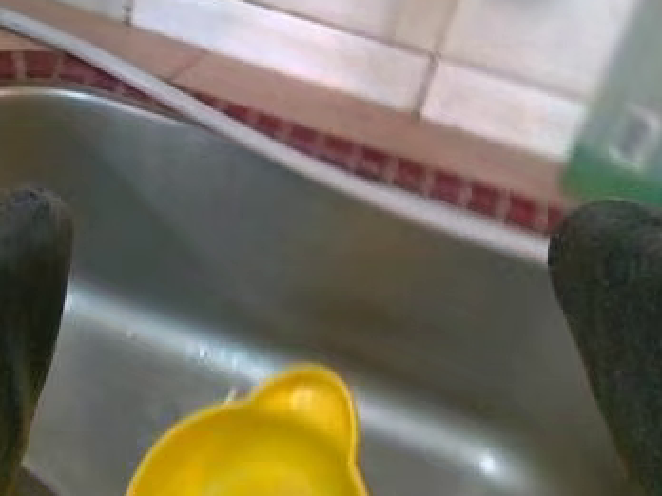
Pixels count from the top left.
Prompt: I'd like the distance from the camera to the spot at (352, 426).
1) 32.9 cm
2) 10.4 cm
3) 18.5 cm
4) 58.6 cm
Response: 1

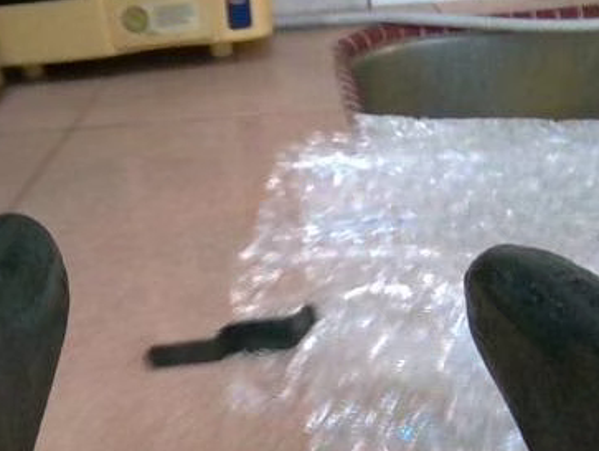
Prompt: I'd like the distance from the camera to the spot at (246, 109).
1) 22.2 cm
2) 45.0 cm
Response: 2

